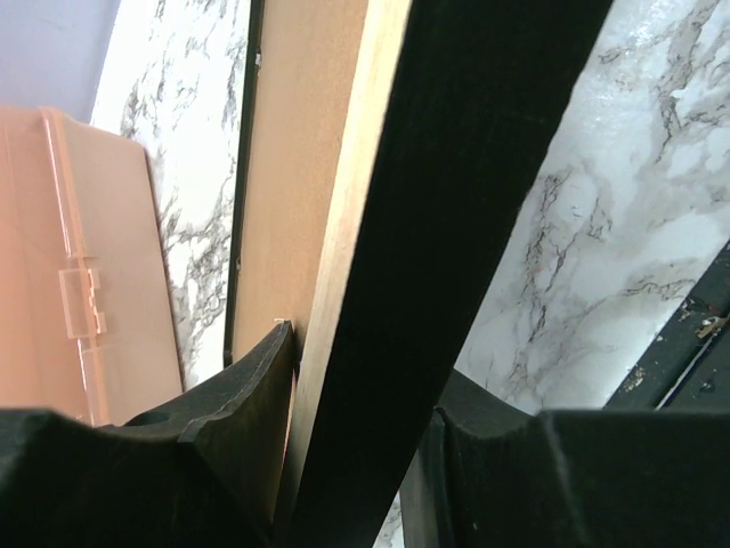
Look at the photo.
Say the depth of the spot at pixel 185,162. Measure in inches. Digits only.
20.8
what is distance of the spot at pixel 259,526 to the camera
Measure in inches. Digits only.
3.5
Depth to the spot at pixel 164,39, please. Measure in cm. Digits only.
53.6
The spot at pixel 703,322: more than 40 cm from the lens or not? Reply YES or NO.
NO
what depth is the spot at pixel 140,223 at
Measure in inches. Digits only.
20.8
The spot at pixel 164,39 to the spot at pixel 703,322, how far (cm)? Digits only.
61.6
